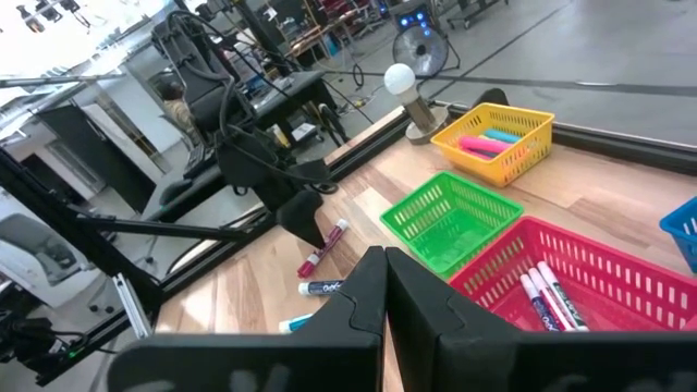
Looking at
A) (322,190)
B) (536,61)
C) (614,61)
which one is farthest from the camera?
(536,61)

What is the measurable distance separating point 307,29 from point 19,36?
309.0 centimetres

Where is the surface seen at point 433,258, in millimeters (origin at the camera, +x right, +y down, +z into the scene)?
(104, 75, 433)

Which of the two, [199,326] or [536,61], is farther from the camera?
[536,61]

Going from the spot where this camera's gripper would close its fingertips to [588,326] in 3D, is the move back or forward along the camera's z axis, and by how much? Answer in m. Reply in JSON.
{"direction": "forward", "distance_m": 0.176}

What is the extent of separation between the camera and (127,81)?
3.996 m

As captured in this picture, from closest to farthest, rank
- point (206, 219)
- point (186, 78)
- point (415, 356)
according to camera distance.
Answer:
point (415, 356), point (186, 78), point (206, 219)

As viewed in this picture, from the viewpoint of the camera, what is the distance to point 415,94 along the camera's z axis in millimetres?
664

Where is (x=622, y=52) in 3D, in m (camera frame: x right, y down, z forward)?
(1.710, -0.907, 2.190)

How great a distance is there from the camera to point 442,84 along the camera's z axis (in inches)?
128.60

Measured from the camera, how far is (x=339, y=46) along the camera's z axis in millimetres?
4860

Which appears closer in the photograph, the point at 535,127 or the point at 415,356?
the point at 415,356

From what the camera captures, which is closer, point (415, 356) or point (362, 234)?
point (415, 356)

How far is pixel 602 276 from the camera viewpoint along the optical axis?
28.4cm

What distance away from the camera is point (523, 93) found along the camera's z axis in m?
2.423

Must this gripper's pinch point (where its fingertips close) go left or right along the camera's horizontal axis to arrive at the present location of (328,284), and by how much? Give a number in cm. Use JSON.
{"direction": "left", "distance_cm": 3.9}

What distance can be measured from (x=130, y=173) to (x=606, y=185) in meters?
4.155

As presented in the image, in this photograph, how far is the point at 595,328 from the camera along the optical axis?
281 millimetres

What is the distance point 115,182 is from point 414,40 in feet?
10.943

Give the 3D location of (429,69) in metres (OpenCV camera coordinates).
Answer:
(0.797, -1.275, 3.500)

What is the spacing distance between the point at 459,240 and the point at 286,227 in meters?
0.222

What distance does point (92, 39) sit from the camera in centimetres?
393.3

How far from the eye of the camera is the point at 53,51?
3.783 m

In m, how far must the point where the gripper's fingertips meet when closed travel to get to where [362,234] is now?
0.448

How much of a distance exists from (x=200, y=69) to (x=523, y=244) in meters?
0.460

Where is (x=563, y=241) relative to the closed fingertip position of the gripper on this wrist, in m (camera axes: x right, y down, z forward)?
(0.177, 0.020, 0.198)

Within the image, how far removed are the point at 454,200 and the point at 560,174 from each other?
0.429ft
